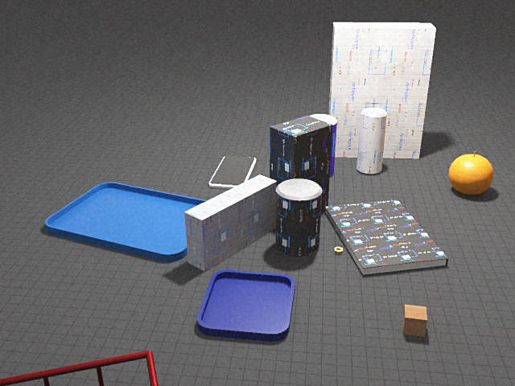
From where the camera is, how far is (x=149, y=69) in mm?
2006

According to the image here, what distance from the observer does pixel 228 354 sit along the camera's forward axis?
753mm

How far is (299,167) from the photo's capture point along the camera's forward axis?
3.310 feet

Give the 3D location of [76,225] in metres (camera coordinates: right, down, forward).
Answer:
(-0.325, 0.058, 1.045)

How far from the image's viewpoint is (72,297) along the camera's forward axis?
0.861 metres

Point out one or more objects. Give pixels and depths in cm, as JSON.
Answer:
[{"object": "box", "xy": [230, 222], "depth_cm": 93.2}, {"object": "can", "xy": [298, 217], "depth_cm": 91.9}]

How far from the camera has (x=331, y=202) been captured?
3.697 feet

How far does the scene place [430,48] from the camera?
119.9 centimetres

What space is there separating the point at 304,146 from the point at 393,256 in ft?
0.778

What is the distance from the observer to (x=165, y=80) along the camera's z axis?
1.882m

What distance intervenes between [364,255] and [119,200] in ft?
1.602

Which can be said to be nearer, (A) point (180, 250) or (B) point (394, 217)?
(A) point (180, 250)

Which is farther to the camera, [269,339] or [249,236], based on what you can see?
[249,236]

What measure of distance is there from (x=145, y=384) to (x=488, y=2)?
319.2 centimetres

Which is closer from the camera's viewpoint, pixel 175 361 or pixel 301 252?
pixel 175 361

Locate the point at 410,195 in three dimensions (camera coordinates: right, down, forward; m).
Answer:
(0.303, 0.004, 1.153)

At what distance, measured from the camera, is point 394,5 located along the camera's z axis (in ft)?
10.408

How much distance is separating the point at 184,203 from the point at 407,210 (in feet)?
1.385
